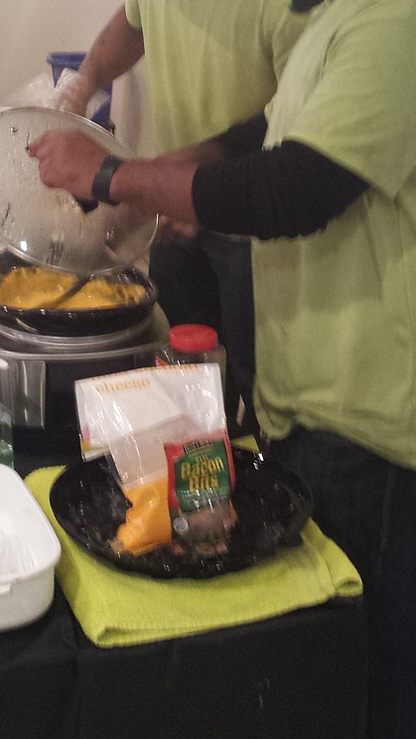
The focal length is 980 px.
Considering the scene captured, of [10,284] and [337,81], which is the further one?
[10,284]

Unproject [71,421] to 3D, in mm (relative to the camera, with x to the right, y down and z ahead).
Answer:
(-153, 57, 1108)

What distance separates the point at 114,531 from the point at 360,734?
300 mm

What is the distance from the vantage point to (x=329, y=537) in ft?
3.43

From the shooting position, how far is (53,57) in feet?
5.95

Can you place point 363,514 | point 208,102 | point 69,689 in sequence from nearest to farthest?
point 69,689 < point 363,514 < point 208,102

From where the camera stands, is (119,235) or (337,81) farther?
(119,235)

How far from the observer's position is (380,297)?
3.36 feet

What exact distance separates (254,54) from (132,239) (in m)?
0.30

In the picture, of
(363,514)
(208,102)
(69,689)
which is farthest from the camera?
(208,102)

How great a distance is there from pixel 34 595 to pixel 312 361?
423 millimetres

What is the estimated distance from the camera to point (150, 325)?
3.99ft

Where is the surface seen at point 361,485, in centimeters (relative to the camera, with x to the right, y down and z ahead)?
(17, 13, 111)

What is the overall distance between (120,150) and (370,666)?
28.1 inches

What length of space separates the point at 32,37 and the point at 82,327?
107 centimetres

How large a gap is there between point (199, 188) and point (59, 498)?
1.14 feet

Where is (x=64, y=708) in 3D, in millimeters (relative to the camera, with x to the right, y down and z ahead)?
(-119, 276, 840)

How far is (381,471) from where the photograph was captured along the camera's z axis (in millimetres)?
1100

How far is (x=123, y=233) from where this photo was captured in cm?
133

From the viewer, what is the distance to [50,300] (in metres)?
1.24

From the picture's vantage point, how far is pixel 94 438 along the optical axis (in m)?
0.94

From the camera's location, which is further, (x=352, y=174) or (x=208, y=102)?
(x=208, y=102)

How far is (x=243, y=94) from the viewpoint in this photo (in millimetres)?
1246
